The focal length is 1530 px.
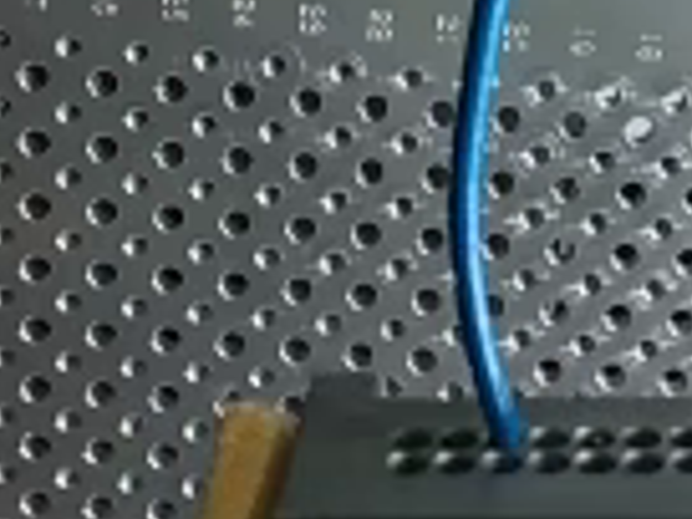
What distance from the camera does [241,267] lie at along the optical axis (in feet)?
1.57

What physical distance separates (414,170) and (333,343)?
0.06 metres

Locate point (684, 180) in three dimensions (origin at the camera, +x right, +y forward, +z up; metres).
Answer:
(0.102, 0.453, 0.024)

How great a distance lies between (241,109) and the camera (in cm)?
46.1

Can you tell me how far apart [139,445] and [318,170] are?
0.11m

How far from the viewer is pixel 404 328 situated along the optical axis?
482mm

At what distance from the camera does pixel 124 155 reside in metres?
0.47

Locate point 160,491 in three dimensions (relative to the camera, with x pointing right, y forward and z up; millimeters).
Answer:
(-59, 505, -74)

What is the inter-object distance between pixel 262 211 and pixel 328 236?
0.070 feet

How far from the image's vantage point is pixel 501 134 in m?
0.46

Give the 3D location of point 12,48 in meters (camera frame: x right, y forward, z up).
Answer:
(-0.096, 0.463, 0.062)

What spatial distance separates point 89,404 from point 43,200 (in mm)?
66

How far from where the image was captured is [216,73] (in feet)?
1.50

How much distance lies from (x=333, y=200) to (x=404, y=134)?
31mm

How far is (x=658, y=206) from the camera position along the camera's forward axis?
457 mm

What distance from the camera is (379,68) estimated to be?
0.45m

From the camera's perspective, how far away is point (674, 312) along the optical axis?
1.534 feet

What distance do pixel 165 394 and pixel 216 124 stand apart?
0.301 feet
